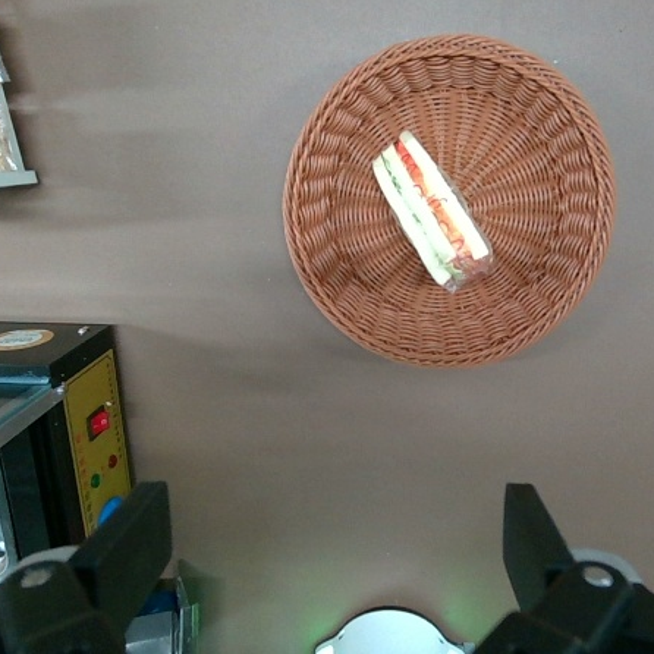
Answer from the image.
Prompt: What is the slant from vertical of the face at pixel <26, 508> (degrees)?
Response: 78

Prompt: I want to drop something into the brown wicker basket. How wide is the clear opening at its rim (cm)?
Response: 27

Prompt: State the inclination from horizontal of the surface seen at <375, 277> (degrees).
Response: 3

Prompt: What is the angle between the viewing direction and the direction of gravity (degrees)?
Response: 20

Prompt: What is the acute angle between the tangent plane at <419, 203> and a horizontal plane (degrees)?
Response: 45

